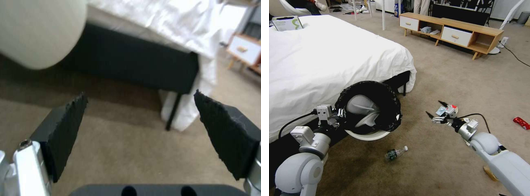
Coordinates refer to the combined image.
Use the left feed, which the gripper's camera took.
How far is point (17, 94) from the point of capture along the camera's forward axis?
0.658 meters

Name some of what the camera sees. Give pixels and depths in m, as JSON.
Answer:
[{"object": "leg", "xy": [174, 111], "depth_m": 0.680}]

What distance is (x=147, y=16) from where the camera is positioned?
1.524 ft

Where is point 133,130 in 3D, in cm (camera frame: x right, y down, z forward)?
(1.6, 12.5, 67.1)

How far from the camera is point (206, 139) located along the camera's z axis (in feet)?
2.470

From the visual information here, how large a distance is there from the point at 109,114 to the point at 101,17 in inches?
14.49

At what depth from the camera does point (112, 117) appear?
70.1 centimetres

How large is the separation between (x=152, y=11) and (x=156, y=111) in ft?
1.556

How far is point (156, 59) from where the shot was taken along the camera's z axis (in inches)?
21.65

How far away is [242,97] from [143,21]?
1394 millimetres

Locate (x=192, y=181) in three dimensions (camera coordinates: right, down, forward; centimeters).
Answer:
(26.2, 26.3, 55.2)

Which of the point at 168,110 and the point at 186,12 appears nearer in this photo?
the point at 186,12

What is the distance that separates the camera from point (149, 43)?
52.5 cm

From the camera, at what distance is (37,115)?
0.603 metres

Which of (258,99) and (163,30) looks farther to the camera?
(258,99)

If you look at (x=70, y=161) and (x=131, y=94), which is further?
(x=131, y=94)

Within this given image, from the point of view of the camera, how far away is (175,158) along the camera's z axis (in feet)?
2.000

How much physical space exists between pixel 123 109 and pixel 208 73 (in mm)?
444
